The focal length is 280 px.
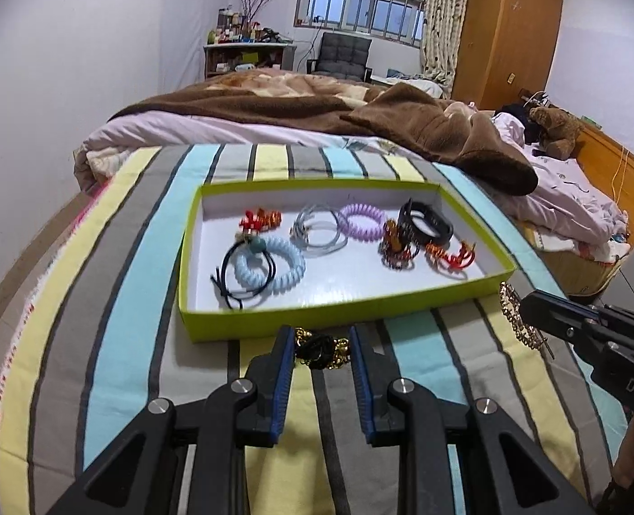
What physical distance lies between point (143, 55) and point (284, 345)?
190.4cm

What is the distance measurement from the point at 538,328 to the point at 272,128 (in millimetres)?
587

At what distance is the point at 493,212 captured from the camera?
34.9 centimetres

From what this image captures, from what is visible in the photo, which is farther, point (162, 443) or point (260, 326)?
point (260, 326)

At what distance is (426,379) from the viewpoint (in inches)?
6.49

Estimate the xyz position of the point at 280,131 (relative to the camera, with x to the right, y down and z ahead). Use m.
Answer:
(-0.078, -0.269, 0.550)

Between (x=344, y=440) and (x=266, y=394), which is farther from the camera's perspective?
(x=344, y=440)

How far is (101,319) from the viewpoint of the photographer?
15.8 centimetres

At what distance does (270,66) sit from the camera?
2015mm

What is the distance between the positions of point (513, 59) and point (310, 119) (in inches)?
72.77

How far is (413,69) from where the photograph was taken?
2.074 m

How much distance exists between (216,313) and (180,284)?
33mm

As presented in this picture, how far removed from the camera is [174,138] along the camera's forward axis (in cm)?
51.1

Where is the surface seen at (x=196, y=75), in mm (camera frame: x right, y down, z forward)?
(-1006, -1513, 1786)

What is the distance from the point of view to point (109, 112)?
1.030 m

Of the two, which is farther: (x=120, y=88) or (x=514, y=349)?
(x=120, y=88)

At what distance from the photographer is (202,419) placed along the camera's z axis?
2.44 inches
